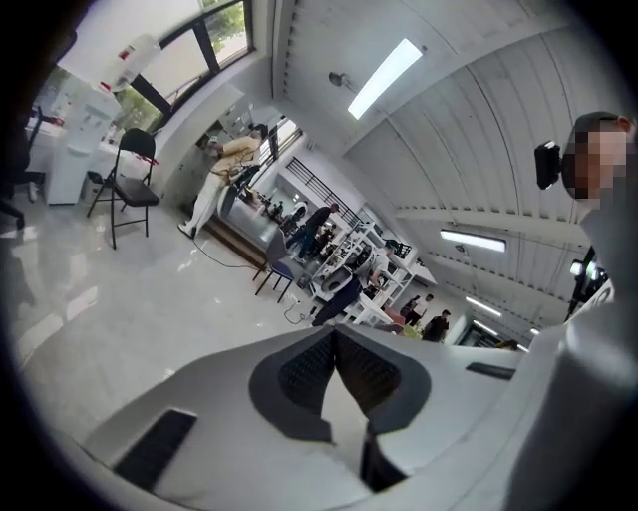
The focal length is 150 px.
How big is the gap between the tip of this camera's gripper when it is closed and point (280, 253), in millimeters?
1629

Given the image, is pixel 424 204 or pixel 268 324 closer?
pixel 268 324

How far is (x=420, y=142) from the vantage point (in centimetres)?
156.1

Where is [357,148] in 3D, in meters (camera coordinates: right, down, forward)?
(0.551, -1.978, 2.521)

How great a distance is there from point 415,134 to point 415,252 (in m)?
3.16

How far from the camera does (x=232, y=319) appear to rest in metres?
1.09

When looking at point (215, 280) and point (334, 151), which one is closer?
point (215, 280)

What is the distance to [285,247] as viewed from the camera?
5.379ft

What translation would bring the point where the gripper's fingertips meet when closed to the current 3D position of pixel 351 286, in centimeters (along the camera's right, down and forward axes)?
(28.2, 39.0, 174.7)

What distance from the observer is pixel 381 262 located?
189.5 cm

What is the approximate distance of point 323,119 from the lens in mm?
2195

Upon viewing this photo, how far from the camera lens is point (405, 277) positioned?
3.91 m

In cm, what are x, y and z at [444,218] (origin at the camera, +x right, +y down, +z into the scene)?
(204.1, -59.6, 225.1)

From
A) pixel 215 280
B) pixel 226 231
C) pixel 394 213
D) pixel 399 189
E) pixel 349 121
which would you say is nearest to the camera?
pixel 215 280

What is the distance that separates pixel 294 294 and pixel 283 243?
1161mm

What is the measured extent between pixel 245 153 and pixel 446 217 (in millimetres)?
3176

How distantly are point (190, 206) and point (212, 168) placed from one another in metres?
1.01

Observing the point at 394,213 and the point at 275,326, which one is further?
the point at 394,213

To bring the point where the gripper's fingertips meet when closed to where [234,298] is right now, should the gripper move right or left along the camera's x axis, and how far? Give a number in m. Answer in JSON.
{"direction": "left", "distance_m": 0.945}

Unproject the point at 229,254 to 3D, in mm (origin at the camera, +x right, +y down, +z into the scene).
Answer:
(-1463, 33, 2004)

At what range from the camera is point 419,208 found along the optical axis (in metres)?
2.81

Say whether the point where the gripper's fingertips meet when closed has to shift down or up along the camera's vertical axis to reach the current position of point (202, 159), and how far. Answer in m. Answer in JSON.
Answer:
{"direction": "up", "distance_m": 1.315}

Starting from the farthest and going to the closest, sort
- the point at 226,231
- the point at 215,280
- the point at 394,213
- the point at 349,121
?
the point at 394,213, the point at 226,231, the point at 349,121, the point at 215,280

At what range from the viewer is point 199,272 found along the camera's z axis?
47.87 inches

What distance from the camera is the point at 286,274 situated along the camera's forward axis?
1.78 meters

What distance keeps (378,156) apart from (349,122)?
776 millimetres

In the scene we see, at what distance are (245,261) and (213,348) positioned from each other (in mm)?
1605
